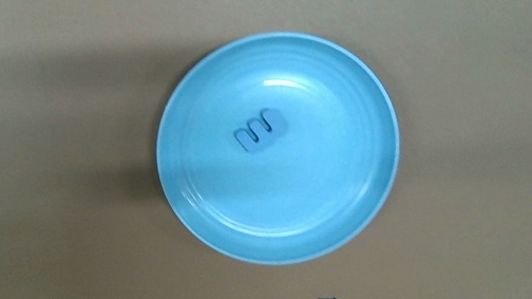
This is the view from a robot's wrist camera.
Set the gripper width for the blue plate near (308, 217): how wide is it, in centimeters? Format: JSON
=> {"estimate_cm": 19}
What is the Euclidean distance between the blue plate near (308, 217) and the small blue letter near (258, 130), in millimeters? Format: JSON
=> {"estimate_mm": 93}
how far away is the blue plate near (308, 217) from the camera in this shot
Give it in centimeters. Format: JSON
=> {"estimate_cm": 36}
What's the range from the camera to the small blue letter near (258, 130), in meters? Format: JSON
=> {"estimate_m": 0.34}
